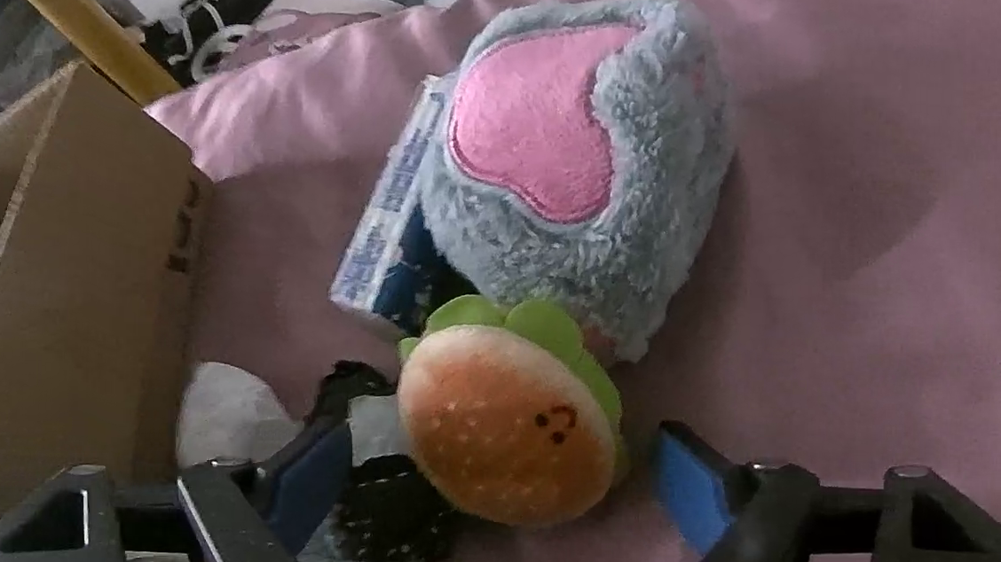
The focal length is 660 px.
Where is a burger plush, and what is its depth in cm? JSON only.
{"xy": [508, 426], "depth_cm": 12.7}
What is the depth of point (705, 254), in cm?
17.1
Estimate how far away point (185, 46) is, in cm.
108.0
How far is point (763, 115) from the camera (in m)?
0.18
